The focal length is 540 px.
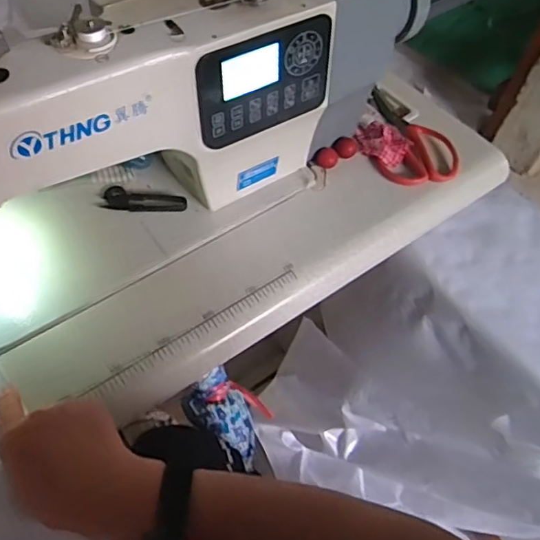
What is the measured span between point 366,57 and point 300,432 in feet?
2.167

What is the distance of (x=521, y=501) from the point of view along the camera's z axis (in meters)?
0.804

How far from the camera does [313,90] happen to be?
1.802 feet

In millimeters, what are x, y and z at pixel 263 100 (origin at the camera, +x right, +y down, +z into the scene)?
(-7, -168, 518)

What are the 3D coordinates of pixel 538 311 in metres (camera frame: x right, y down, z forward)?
(0.397, 0.056, 0.864)

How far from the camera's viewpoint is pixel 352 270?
24.41 inches

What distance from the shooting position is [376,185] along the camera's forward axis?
0.663 metres

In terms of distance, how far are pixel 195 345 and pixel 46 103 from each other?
26.7cm

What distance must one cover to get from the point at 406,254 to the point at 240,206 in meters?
0.369

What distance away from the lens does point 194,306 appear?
1.835 ft

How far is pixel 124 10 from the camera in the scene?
453 millimetres

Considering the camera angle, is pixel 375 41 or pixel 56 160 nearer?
pixel 56 160

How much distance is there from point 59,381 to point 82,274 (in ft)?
0.388

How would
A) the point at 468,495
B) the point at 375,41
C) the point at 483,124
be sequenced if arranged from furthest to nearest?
the point at 483,124, the point at 468,495, the point at 375,41

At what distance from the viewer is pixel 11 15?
1315 millimetres

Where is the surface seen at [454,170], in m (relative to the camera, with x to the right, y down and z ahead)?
(0.226, -0.125, 0.684)

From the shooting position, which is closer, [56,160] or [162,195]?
[56,160]

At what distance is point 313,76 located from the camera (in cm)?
53.6

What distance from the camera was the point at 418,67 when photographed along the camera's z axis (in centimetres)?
207.1

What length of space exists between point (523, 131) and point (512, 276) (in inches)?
37.76

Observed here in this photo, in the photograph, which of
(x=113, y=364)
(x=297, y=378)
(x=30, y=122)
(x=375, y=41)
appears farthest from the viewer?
(x=297, y=378)

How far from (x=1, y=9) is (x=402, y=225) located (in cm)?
120.8

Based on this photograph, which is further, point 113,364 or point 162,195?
point 162,195
